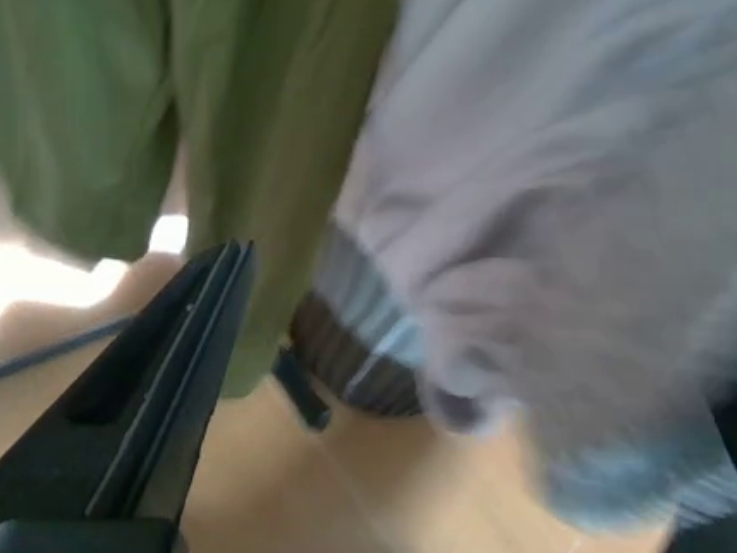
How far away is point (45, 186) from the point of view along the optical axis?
15.41 inches

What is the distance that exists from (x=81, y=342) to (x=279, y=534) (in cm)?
36.8

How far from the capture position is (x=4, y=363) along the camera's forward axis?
2.421 ft

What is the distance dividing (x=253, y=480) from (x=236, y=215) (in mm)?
536

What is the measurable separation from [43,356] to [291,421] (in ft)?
1.094

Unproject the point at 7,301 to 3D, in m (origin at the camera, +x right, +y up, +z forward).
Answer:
(-0.474, -0.033, 0.776)

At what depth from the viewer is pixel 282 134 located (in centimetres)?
29.3

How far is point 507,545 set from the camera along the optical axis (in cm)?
81.7

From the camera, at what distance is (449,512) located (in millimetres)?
816

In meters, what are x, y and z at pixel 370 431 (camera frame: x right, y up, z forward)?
(0.003, -0.236, 0.860)

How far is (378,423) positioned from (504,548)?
0.855 feet

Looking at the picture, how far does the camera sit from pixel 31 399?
726 mm

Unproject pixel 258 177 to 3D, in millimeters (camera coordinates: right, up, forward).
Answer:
(-61, 55, 317)

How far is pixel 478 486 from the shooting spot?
2.789ft

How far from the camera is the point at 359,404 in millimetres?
883

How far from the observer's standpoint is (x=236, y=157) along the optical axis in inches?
12.16

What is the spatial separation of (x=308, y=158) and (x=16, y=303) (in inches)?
25.79
